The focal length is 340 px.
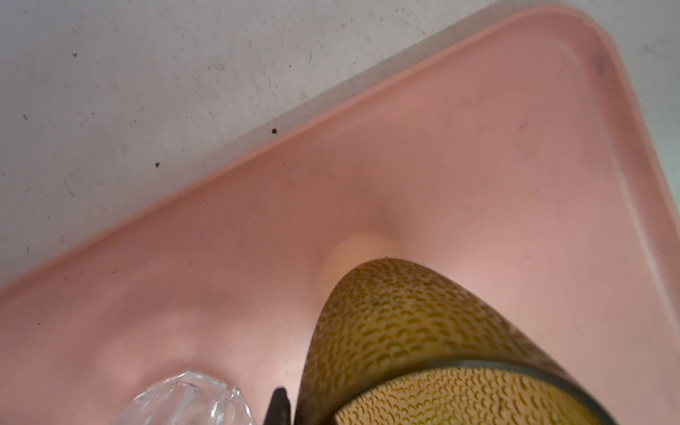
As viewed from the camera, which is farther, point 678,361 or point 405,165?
point 678,361

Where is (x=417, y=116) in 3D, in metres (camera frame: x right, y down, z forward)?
(0.034, -0.041, 0.162)

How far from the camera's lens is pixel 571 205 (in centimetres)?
17.4

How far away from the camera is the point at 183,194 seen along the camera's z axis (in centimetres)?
15.0

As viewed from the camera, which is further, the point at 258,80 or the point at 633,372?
the point at 633,372

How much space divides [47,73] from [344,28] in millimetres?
138

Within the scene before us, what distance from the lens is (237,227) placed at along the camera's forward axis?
155mm

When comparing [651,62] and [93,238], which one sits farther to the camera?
[651,62]

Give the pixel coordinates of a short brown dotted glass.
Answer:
(439, 393)

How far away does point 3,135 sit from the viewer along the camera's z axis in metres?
0.141

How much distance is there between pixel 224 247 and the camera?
0.155m

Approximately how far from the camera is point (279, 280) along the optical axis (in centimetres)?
16.0

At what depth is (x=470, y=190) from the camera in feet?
0.550

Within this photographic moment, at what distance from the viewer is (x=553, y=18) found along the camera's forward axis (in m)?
0.161

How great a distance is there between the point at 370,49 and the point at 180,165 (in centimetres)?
10.0

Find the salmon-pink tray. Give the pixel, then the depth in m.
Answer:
(493, 154), 0.168 m

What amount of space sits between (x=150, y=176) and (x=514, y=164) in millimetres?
168

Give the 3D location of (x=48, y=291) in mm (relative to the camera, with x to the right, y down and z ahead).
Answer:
(-137, 35, 145)

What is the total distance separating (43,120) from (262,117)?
0.102 m
